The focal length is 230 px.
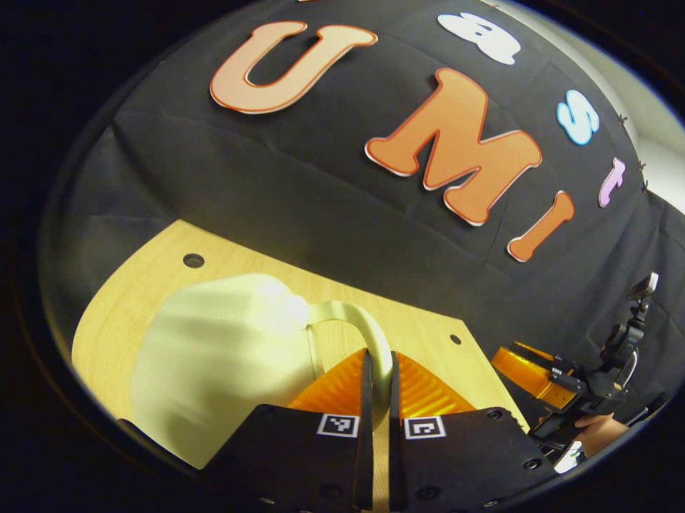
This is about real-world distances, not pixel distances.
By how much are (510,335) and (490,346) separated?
0.10 metres

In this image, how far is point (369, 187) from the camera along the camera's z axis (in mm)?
421

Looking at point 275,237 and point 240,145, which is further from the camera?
point 275,237

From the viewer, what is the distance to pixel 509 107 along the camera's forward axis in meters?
0.26

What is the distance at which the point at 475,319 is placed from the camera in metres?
0.66

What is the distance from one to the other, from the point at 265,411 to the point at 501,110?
21.70 inches

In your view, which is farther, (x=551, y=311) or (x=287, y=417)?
(x=551, y=311)

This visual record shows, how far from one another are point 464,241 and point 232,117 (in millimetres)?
610

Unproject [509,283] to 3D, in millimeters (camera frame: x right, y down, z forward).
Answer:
(508, 96, 559)

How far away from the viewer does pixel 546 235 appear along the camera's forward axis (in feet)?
1.43

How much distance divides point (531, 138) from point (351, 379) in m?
0.55

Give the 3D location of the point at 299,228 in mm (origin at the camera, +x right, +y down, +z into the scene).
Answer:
(-97, -70, 498)

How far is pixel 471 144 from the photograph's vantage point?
327mm

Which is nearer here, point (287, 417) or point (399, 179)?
point (287, 417)

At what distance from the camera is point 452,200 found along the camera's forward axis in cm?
41.3

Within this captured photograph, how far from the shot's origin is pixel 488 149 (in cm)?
32.5

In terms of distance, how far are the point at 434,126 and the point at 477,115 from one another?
3.65 inches

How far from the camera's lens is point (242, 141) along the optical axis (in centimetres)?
38.0

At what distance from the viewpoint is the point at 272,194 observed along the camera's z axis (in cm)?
45.0

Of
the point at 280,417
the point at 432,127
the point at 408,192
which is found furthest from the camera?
the point at 408,192

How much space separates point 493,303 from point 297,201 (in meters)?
0.67

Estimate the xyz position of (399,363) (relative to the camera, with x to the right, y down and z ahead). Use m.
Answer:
(0.031, 0.072, 0.118)

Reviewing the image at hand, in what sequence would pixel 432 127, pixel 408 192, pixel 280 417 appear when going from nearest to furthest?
pixel 280 417 < pixel 432 127 < pixel 408 192
